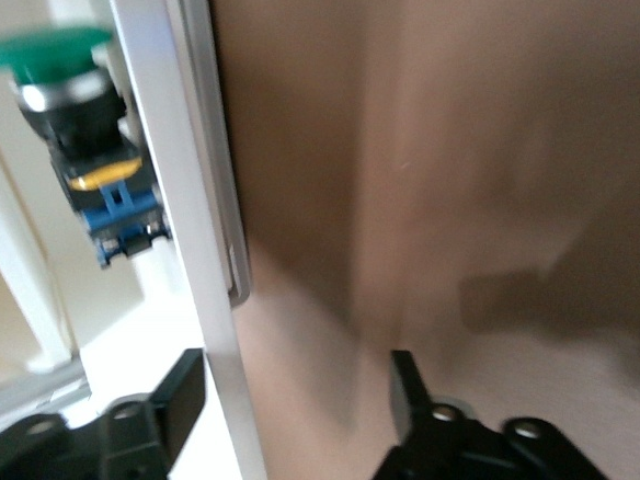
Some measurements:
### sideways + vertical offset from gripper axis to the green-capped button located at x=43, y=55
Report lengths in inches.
Left: 4.0 inches; up: 5.0 inches.

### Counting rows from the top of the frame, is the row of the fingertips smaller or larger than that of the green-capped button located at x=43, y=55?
Larger.

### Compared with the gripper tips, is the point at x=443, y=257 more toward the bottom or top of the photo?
Top.

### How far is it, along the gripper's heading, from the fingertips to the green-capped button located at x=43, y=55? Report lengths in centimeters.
1.4 centimeters.

